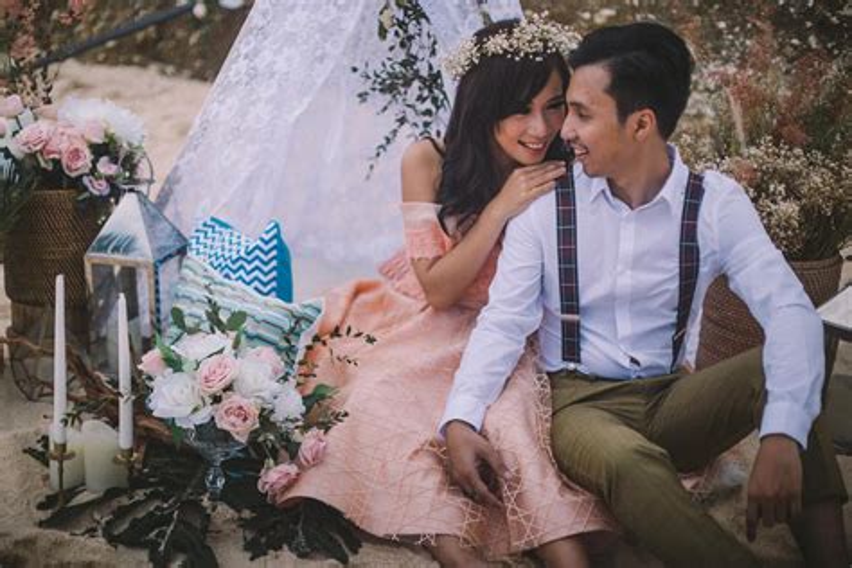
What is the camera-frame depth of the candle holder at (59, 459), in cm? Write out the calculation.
Edge pixels: (66, 444), (57, 506)
Physical span parallel to the image plane ≈ 16.6 cm
Span in the image = sqrt((66 - 57)^2 + (506 - 444)^2) = 63 px
Focal length ≈ 1140 px
Depth = focal length * physical span / span in the image = 1140 * 16.6 / 63 = 300.4 cm
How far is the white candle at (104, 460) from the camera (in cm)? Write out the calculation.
Edge pixels: (96, 420), (101, 492)
Physical span parallel to the image plane ≈ 19.7 cm
Span in the image = sqrt((101 - 96)^2 + (492 - 420)^2) = 72 px
Depth = focal length * physical span / span in the image = 1140 * 19.7 / 72 = 311.9 cm
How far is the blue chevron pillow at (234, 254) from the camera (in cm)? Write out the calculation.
Edge pixels: (188, 251), (290, 251)
Physical span parallel to the image plane ≈ 31.1 cm
Span in the image = 290 - 188 = 102 px
Depth = focal length * physical span / span in the image = 1140 * 31.1 / 102 = 347.6 cm
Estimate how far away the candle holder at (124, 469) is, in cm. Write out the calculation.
Edge pixels: (122, 448), (125, 487)
Physical span parallel to the image plane ≈ 10.1 cm
Span in the image = sqrt((125 - 122)^2 + (487 - 448)^2) = 39 px
Depth = focal length * physical span / span in the image = 1140 * 10.1 / 39 = 295.2 cm
